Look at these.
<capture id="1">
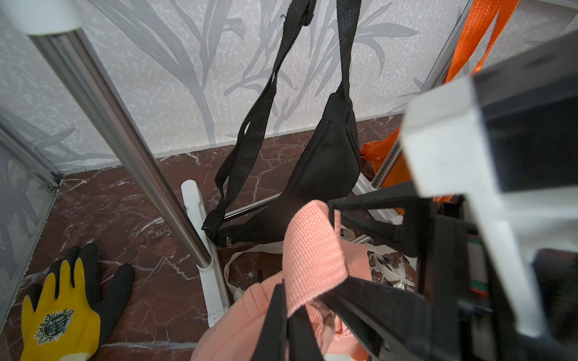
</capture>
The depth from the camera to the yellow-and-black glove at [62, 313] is 29.9 cm.
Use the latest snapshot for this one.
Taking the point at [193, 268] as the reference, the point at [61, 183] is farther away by 11.8 cm.
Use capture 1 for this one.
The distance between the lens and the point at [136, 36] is 40.0 cm.
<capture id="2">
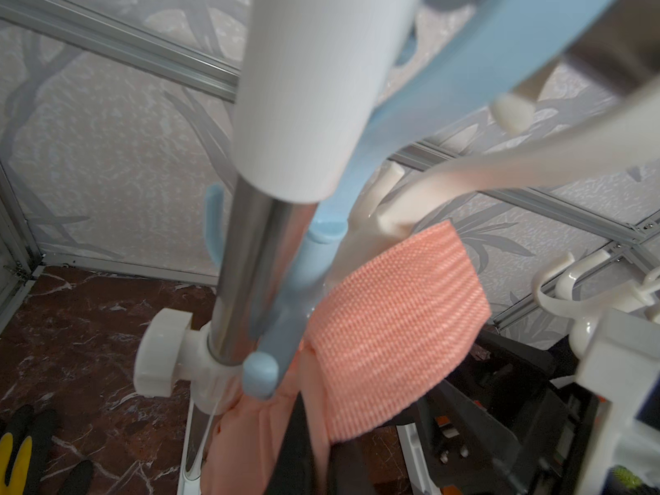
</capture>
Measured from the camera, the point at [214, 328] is 9.4 cm away.
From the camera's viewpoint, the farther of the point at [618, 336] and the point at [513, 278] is the point at [513, 278].
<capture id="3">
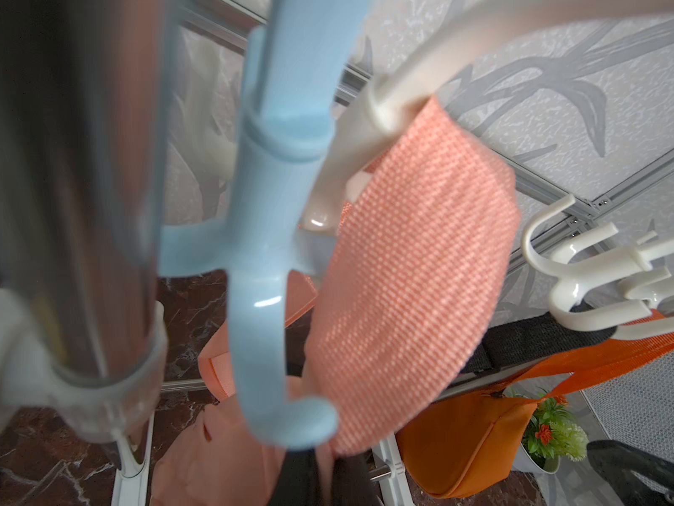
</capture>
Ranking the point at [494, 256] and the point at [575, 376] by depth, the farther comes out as the point at [575, 376].
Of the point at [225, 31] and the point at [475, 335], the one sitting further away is the point at [225, 31].
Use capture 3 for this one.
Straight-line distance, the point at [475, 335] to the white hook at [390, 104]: 4.7 cm.
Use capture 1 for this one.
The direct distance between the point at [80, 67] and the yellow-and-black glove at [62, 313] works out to 37.8 cm.
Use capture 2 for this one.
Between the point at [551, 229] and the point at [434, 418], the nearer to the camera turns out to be the point at [434, 418].
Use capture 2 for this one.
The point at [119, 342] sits 44.2 cm from the camera.
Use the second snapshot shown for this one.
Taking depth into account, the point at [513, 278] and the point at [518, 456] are 75.4 cm apart.
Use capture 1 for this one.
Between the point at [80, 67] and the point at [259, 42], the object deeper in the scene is the point at [259, 42].
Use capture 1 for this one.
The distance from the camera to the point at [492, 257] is 7.1 cm.
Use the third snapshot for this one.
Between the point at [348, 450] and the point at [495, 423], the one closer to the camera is the point at [348, 450].
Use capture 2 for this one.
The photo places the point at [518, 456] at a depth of 14.8 cm.
